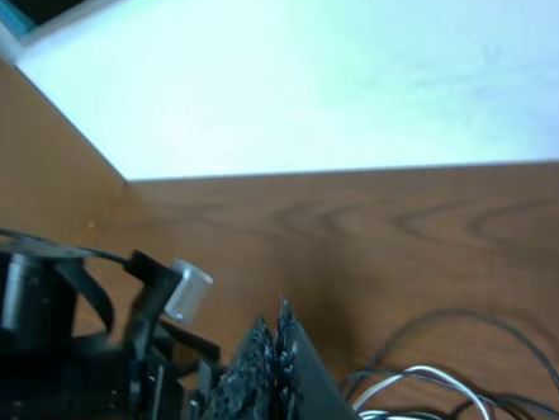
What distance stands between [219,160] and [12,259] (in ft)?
1.882

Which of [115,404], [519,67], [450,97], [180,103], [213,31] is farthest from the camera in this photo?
[180,103]

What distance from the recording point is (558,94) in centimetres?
45.9

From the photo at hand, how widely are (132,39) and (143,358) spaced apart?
0.524 m

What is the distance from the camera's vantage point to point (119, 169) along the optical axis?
3.241 ft

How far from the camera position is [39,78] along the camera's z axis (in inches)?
32.16

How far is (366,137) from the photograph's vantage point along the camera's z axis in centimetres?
61.2

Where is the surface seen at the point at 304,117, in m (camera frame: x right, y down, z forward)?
(0.038, -0.140, 0.626)

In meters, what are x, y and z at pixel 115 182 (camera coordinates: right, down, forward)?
(-0.405, -0.069, 0.997)

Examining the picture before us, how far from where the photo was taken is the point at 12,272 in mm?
240

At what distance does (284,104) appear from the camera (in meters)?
0.621

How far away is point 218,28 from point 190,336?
16.02 inches

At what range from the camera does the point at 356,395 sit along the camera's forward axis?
439 mm

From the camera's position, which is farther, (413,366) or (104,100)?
(104,100)

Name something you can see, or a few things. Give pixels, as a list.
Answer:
- cables [454,383]

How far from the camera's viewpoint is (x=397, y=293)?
1.628 ft

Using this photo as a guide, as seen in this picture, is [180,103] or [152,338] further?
[180,103]

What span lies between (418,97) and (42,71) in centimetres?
71.9
